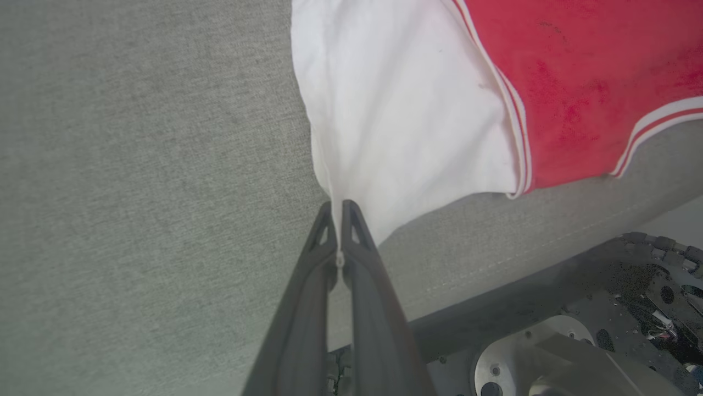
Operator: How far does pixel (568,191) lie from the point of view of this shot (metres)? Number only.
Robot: 0.161
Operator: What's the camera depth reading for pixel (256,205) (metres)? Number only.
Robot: 0.135
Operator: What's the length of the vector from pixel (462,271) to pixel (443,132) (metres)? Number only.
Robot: 0.081
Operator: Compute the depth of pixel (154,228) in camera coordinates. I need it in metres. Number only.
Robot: 0.130
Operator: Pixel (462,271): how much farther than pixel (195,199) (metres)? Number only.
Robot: 0.023
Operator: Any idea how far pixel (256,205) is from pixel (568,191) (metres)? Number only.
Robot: 0.184
